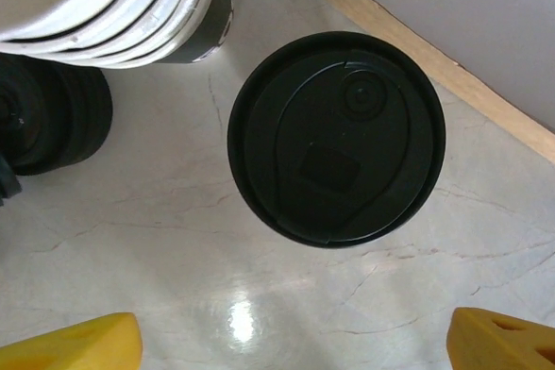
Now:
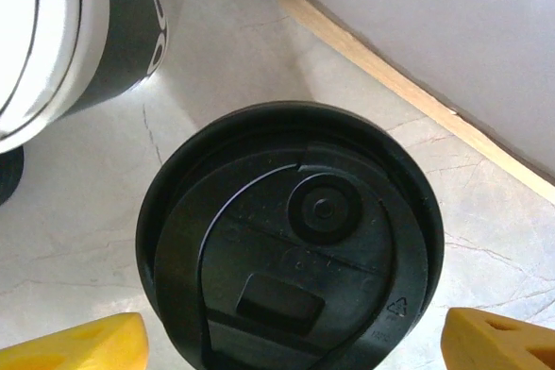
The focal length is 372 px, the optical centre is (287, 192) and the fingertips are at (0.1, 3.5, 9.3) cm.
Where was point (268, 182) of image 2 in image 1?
[325, 74]
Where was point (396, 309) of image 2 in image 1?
[410, 173]
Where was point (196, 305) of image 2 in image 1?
[272, 167]
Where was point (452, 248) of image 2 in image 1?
[463, 200]
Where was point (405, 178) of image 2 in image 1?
[417, 82]
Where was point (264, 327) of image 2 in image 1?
[316, 184]
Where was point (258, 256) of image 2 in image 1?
[316, 129]
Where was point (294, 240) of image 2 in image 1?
[340, 117]
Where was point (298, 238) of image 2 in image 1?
[344, 116]
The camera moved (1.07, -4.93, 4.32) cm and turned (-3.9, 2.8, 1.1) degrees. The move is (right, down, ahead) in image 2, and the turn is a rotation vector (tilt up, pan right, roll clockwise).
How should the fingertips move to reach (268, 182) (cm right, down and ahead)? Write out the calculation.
Match in image 1: (325, 74)
Lens distortion: small
Corrected for the turn = (325, 74) rotated by (3.9, -2.8, -1.1) degrees = (305, 45)
Parallax in y = 45 - 182 = -137 px
Pixels from centre = 45 - 192 = -147 px
Depth = (focal length * move down - pixels from centre * move ahead) / parallax = (372 * (-4.93) - (-147) * 4.32) / (-137) = (-1833.96 - (-635.04)) / (-137) = -1198.92 / (-137) = 8.8 cm
Right of the camera = (x - centre x) * depth / focal length = (268 - 287) * 8.8 / 372 = -0.4 cm
Down from the camera = (y - centre y) * depth / focal length = (182 - 192) * 8.8 / 372 = -0.2 cm
From the fingertips = (right, down, depth) - fingertips = (-0.4, -0.2, 8.8) - (0.1, 3.5, 9.3) = (-0.5, -3.7, -0.5) cm
Between the fingers? no
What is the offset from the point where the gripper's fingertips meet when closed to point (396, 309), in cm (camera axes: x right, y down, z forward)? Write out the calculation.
Match in image 1: (410, 173)
Lens distortion: small
Corrected for the turn = (410, 173) rotated by (3.9, -2.8, -1.1) degrees = (390, 146)
Parallax in y = 146 - 309 = -163 px
Pixels from centre = 146 - 192 = -46 px
Depth = (focal length * move down - pixels from centre * move ahead) / parallax = (372 * (-4.93) - (-46) * 4.32) / (-163) = (-1833.96 - (-198.72)) / (-163) = -1635.24 / (-163) = 10.0 cm
Right of the camera = (x - centre x) * depth / focal length = (396 - 287) * 10.0 / 372 = 2.9 cm
Down from the camera = (y - centre y) * depth / focal length = (309 - 192) * 10.0 / 372 = 3.1 cm
From the fingertips = (right, down, depth) - fingertips = (2.9, 3.1, 10.0) - (0.1, 3.5, 9.3) = (2.8, -0.4, 0.7) cm
Between the fingers? maybe
